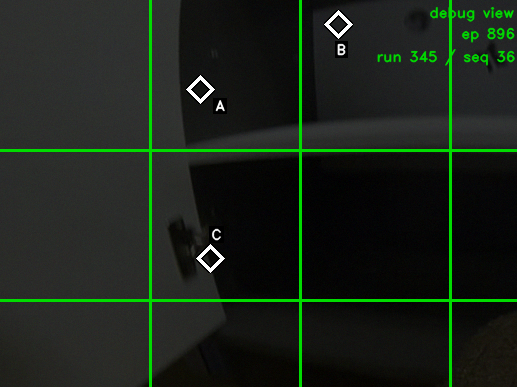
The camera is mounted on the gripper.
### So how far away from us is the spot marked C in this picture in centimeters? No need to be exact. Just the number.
43

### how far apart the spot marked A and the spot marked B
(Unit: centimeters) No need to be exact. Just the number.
26

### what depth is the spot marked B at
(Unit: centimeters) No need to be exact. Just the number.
57

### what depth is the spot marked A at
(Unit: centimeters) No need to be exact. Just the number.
43

